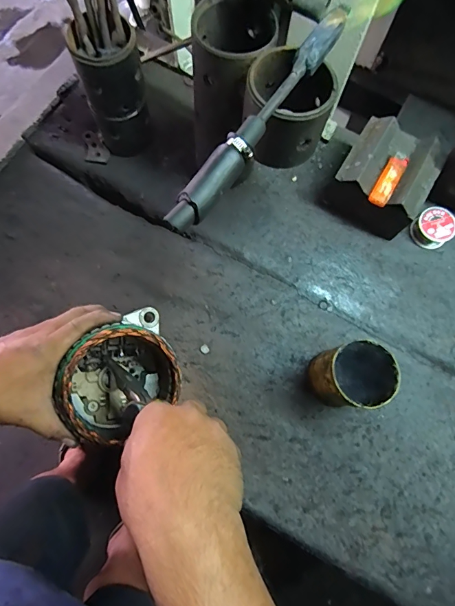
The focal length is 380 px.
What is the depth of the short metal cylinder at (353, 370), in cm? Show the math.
Endpoints: (306, 374), (400, 374)
Real size ≈ 11.5 cm
Size in pixels = 400 − 306 = 94 px
Distance = focal length × real size / size in pixels = 380 × 11.5 / 94 = 46.5 cm
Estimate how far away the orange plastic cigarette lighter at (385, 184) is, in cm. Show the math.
Endpoints: (401, 156), (374, 205)
Real size ≈ 7.5 cm
Size in pixels = √((401 − 374)² + (205 − 156)²) = 56 px
Distance = focal length × real size / size in pixels = 380 × 7.5 / 56 = 50.9 cm
